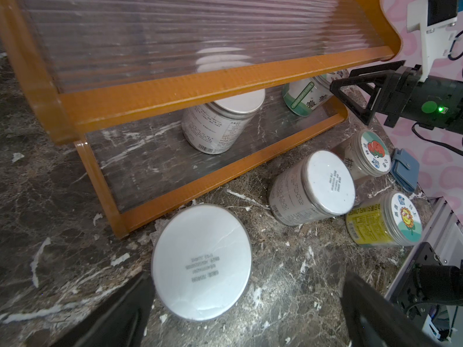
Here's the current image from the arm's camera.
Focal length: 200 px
How far forward until the jaws are level with the white-lidded container at (200, 260)?
[a] 5.1 cm
[b] 10.9 cm
[a]
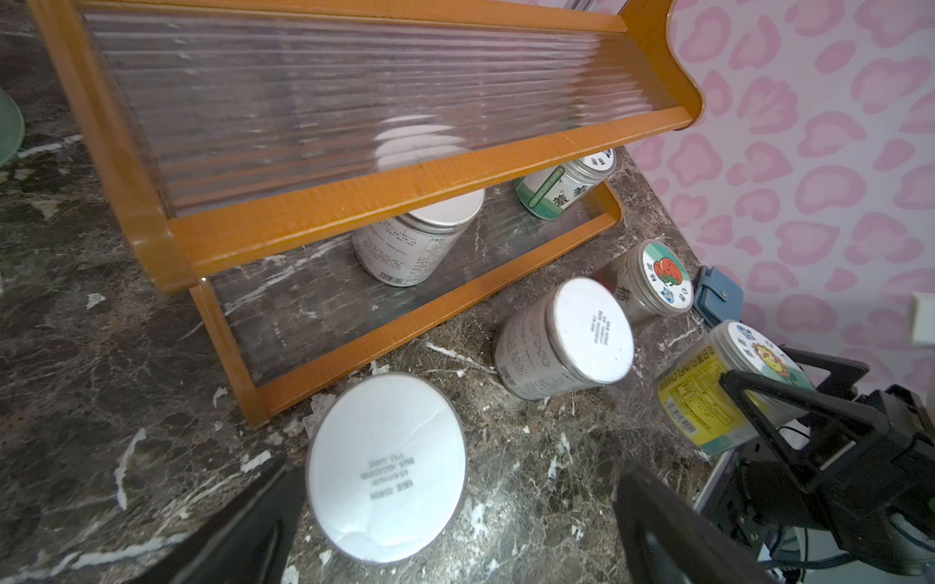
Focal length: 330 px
How far forward until the jaws are level with the white-lidded jar at (563, 349)?
[a] 5.8 cm
[b] 3.7 cm
[c] 9.0 cm
[d] 14.2 cm
[d]
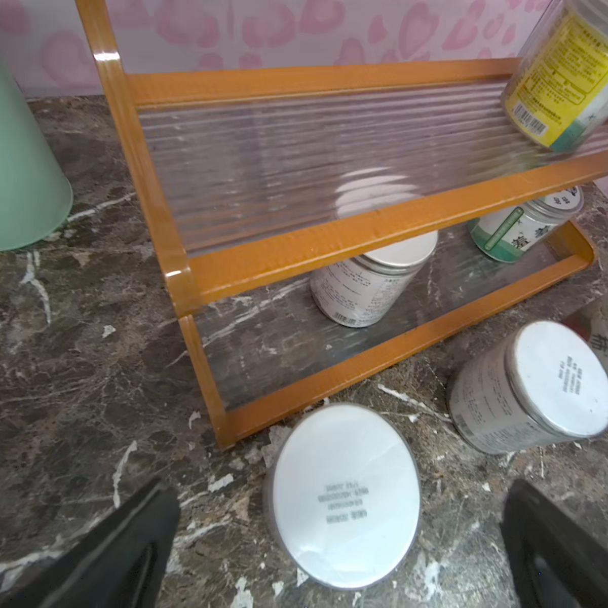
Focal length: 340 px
How far forward until the jaws are level with the white-lidded jar at (532, 393)?
[a] 5.0 cm
[b] 8.0 cm
[c] 3.1 cm
[d] 12.7 cm
[d]
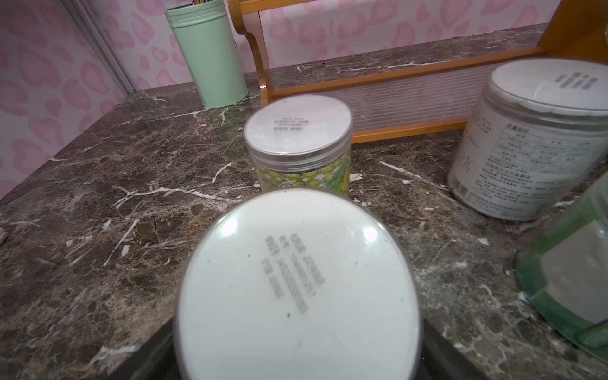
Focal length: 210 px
How far forward until the jaws are level with the white-lidded jar at (298, 133)?
[a] 13.2 cm
[b] 5.5 cm
[c] 8.6 cm
[c]
